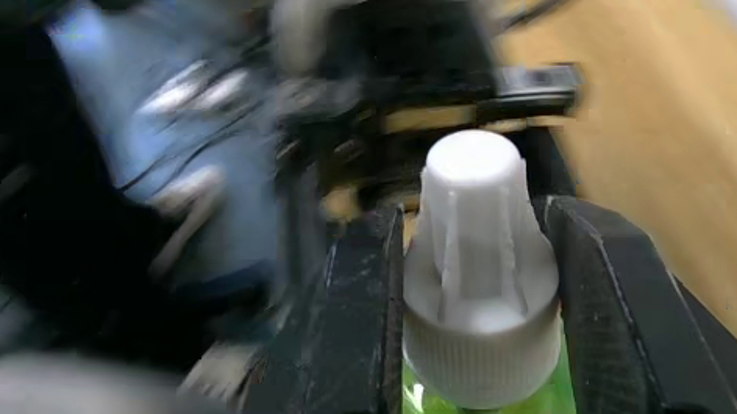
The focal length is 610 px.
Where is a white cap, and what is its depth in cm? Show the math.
Position in the image: (483, 324)
Edges: (481, 132), (481, 408)
Span in the image = 408 - 132 = 276 px
Real span: about 4.3 cm
Distance = focal length * real span / span in the image = 610 * 4.3 / 276 = 9.5 cm
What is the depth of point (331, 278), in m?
0.073
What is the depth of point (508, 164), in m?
0.085
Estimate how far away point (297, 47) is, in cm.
16.5
